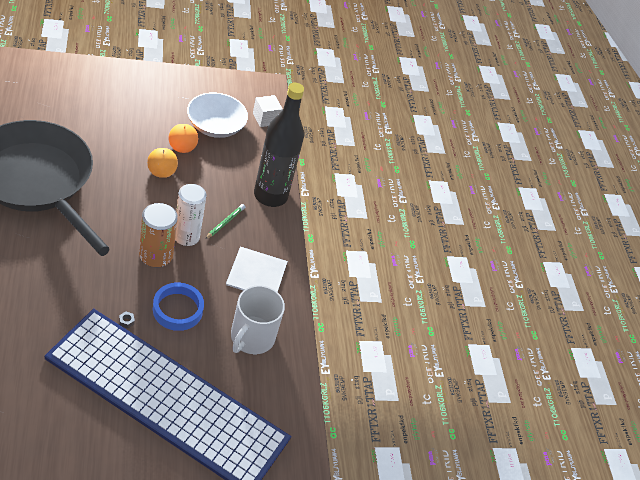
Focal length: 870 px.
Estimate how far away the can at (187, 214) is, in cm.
174.0
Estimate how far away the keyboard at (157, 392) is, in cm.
154.6
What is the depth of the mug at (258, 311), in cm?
161.4
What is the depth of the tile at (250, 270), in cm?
174.0
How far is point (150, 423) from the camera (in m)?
1.479
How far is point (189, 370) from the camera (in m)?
1.561
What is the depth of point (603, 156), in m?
3.606
